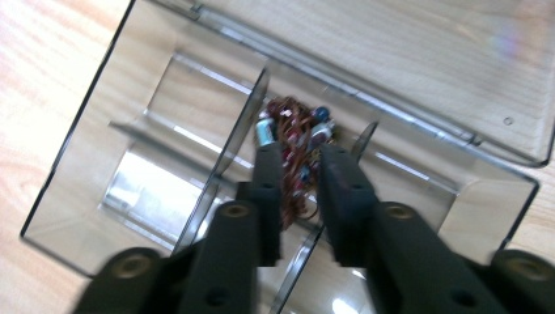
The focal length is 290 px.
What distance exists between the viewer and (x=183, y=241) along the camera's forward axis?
16.2 centimetres

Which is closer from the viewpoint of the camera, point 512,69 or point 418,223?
point 418,223

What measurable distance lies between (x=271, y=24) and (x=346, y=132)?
7.5 cm

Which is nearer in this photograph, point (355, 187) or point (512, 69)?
point (355, 187)

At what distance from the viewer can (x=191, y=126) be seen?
6.54 inches

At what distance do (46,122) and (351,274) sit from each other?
20.6cm

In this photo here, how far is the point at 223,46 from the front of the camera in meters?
0.164

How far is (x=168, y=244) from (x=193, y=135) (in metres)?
0.066

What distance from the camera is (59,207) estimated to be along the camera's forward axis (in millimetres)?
175

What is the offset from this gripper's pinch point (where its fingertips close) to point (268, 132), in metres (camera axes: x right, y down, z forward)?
(-0.013, -0.018, 0.028)

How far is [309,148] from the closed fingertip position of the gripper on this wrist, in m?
0.032

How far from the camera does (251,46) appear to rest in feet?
0.533

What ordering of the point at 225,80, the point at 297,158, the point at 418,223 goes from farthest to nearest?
1. the point at 225,80
2. the point at 297,158
3. the point at 418,223

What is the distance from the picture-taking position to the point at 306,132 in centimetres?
14.2

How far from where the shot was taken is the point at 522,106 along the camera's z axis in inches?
5.87

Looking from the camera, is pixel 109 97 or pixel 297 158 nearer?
pixel 297 158

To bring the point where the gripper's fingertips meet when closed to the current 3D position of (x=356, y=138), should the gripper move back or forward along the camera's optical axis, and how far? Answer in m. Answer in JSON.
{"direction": "forward", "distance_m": 0.046}

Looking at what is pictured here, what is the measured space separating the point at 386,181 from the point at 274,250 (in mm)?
99

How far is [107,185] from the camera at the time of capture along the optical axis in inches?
6.77

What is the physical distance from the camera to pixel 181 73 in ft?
0.548

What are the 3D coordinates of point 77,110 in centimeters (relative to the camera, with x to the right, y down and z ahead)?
(-12.3, -2.8, 17.4)

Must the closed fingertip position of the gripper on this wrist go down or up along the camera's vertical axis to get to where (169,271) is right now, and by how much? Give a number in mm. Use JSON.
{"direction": "down", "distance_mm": 17}

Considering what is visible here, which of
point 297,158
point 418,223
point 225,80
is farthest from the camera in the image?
point 225,80

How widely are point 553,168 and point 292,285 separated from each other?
0.153 m

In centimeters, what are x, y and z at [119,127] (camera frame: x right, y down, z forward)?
(-9.5, -1.8, 17.1)

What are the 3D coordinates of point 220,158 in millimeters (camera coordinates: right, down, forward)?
(-31, 1, 159)
